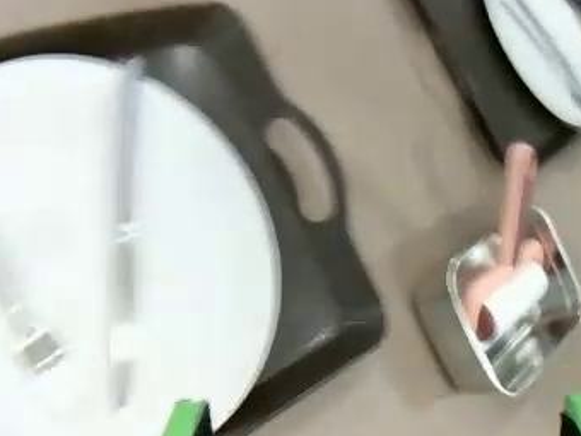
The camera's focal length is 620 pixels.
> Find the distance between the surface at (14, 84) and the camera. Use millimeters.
353 mm.
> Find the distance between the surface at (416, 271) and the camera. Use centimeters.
52.6 cm.
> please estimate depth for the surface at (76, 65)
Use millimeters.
378 mm.
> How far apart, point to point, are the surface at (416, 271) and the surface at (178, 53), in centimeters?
26.7 cm.
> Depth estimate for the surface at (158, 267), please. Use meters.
0.383 m.
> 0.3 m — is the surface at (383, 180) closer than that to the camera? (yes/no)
No.
